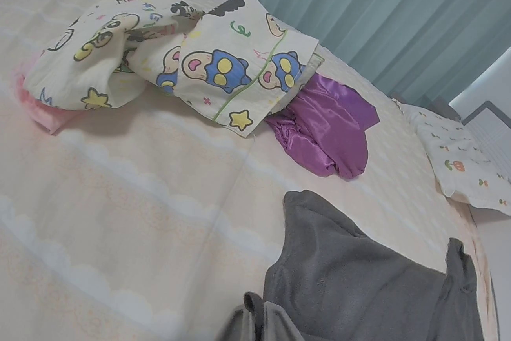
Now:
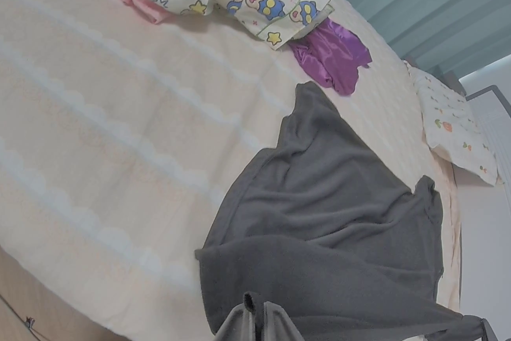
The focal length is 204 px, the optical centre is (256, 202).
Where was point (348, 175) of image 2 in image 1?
[377, 322]
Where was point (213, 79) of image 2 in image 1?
[131, 233]
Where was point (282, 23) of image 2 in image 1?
[249, 95]
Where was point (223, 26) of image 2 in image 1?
[160, 113]
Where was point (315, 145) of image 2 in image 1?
[325, 307]
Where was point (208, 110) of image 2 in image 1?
[124, 308]
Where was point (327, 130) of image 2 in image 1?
[341, 266]
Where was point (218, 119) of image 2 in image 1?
[142, 324]
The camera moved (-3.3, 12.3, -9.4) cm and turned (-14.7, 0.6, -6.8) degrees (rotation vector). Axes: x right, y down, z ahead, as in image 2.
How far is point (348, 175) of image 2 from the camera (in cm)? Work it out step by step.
In image 1: (377, 322)
Lens distortion: too large to triangulate
Estimated depth ≈ 28.2 cm
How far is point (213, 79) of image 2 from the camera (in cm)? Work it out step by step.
In image 1: (131, 233)
Lens distortion: too large to triangulate
Estimated depth ≈ 21.2 cm
